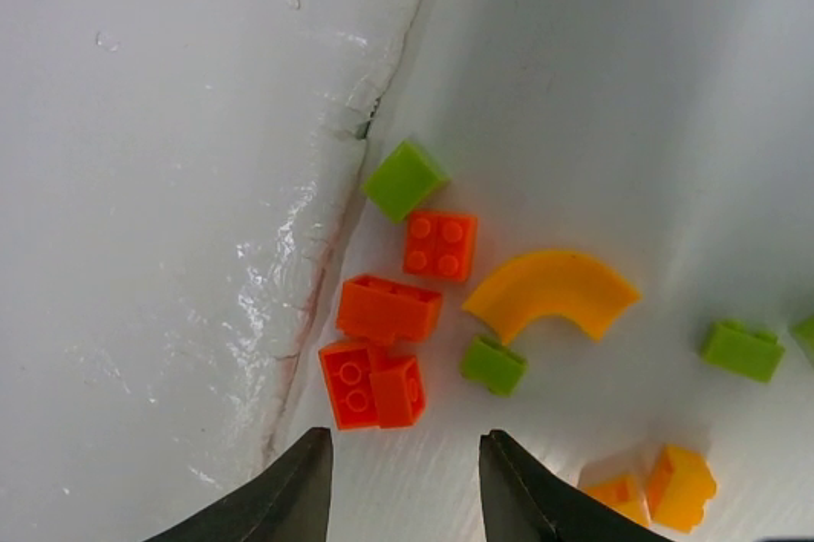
Query: In the camera's view, should the gripper head right or left to get from the red lego brick at pixel (439, 251) to the yellow arch? Return JSON.
Result: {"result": "right"}
Query: Suppose the small green brick at pixel (409, 175) is dragged straight away from the yellow arch. Which way does it move in the camera's view, right or left? Return JSON.
Result: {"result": "left"}
Query: Ranking the objects by how close they appear to the image's bottom edge, closest first, does the yellow arch rank above the small green brick at pixel (409, 175)? Return JSON.
Result: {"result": "yes"}
